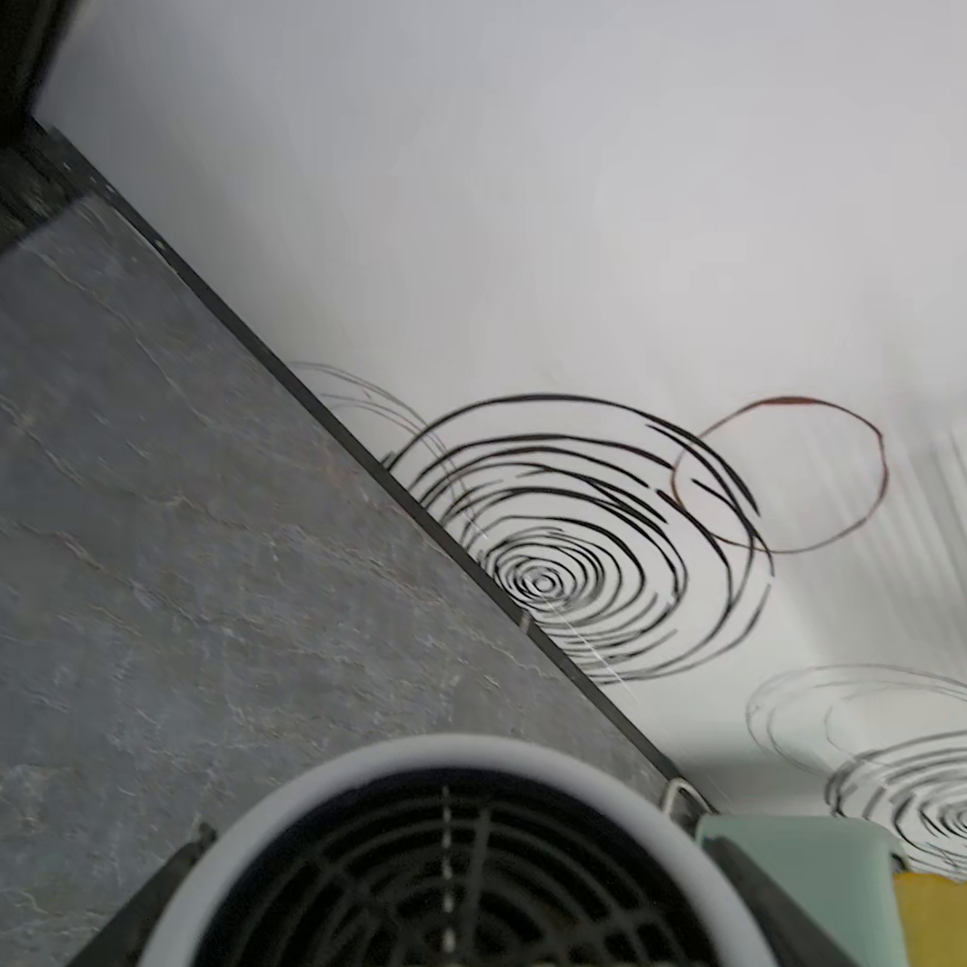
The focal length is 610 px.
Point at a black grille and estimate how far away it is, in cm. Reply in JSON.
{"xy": [453, 919], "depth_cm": 6.9}
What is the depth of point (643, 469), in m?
0.393
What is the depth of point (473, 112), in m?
0.274
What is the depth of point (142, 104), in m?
0.307
